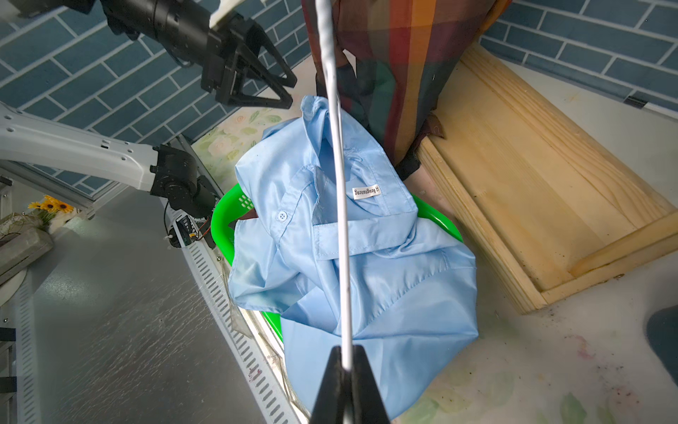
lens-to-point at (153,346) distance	0.438 metres.
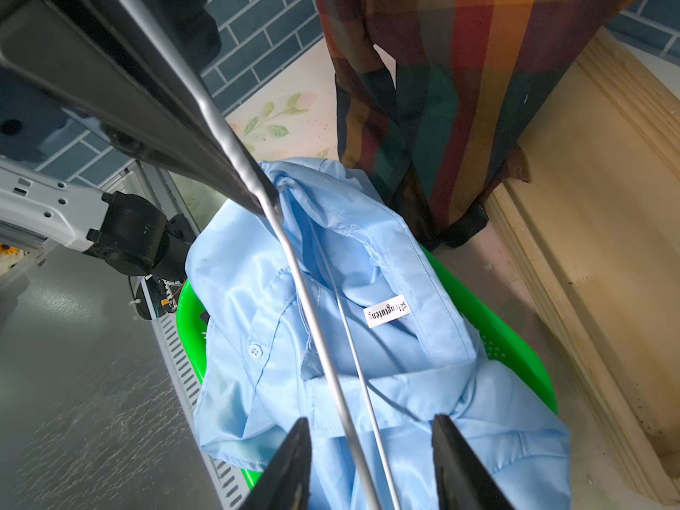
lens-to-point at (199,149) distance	0.110 metres.
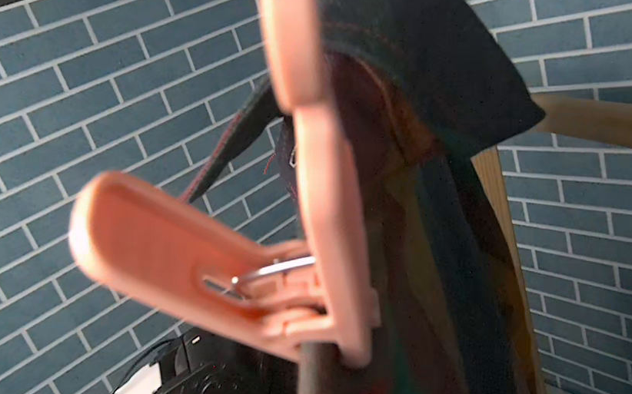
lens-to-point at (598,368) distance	0.847 metres.
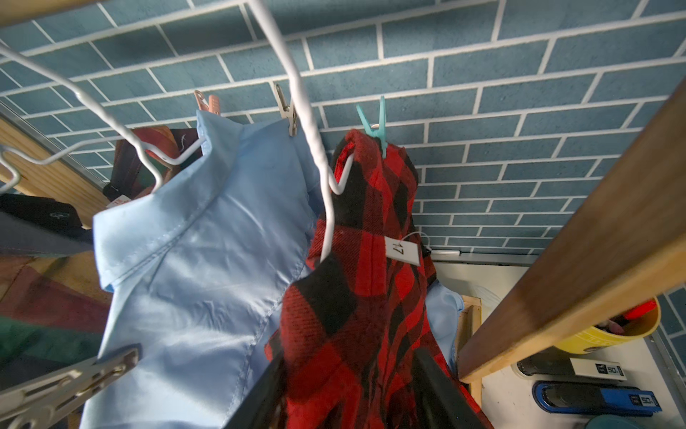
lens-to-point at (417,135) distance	0.371 metres.
